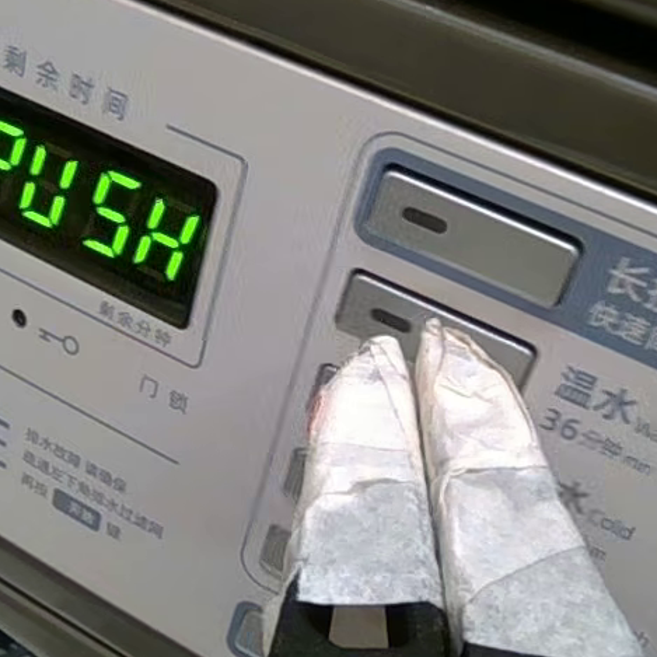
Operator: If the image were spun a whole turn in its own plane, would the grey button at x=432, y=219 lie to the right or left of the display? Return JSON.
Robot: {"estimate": "right"}
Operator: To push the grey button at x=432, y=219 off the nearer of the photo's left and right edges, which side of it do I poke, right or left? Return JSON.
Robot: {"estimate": "left"}
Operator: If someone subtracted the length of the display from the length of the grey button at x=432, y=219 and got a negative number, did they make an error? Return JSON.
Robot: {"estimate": "no"}
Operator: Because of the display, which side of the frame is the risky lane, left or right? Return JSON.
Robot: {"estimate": "left"}
